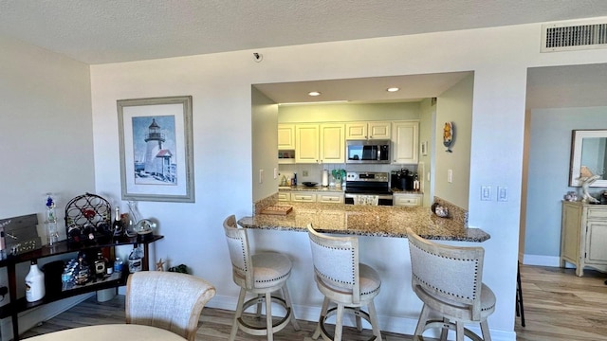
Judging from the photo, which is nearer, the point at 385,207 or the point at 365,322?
the point at 365,322

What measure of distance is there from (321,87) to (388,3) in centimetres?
91

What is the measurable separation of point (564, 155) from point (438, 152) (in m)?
2.03

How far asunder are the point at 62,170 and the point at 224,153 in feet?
4.93

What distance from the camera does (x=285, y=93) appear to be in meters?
2.56

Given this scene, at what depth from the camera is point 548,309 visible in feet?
7.96

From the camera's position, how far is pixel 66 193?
238 centimetres

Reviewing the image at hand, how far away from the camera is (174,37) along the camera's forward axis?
200 cm

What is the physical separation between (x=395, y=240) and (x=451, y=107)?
1.32m

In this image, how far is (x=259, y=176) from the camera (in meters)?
2.50

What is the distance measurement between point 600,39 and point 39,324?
16.0 ft

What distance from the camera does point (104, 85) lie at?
8.40 feet

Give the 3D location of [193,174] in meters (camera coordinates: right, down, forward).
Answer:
(-1.06, 0.04, 2.43)

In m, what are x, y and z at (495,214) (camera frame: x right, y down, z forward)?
(1.47, 0.34, 1.94)

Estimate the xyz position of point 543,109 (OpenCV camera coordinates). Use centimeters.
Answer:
(308, -78, 326)

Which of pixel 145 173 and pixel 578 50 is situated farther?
pixel 145 173

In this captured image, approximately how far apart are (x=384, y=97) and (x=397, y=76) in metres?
0.70

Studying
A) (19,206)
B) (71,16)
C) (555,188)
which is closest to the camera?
(71,16)

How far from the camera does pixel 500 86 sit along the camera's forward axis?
6.15 feet

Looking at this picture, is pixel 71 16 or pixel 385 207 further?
pixel 385 207

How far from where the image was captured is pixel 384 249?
6.91ft

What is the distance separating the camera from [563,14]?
1.68 meters

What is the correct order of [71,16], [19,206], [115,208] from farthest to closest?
[115,208] > [19,206] > [71,16]
